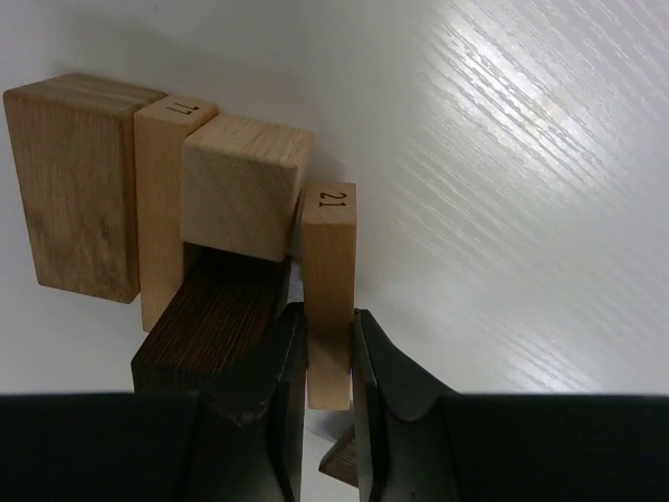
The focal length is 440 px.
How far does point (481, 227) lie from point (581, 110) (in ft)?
0.14

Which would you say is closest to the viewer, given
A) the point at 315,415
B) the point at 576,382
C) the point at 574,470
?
the point at 574,470

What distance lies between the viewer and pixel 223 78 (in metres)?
0.13

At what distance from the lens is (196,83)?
129mm

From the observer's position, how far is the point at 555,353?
169 mm

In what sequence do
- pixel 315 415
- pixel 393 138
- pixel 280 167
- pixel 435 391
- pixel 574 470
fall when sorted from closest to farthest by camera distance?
pixel 574 470 < pixel 435 391 < pixel 280 167 < pixel 393 138 < pixel 315 415

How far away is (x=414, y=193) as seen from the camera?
14.1cm

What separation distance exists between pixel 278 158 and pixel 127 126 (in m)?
0.04

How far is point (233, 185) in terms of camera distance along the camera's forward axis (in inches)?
4.47

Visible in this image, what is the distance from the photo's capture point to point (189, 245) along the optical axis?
13.2 cm

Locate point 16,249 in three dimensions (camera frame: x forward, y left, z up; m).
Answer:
(0.166, 0.121, 0.000)

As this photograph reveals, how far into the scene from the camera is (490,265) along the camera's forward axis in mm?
151

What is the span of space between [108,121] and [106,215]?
27 millimetres

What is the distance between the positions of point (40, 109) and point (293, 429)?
98 millimetres

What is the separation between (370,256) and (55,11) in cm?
11.8

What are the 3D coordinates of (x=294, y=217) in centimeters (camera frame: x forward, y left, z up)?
(12.2, 1.1, 0.9)

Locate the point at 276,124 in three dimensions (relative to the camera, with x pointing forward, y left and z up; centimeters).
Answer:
(13.3, 1.8, 3.8)

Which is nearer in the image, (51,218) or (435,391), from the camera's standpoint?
(435,391)

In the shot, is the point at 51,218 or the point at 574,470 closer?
the point at 574,470

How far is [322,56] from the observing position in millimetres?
122

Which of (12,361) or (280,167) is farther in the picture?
(12,361)

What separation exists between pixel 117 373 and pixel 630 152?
21.4 centimetres

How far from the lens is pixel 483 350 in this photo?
0.17m
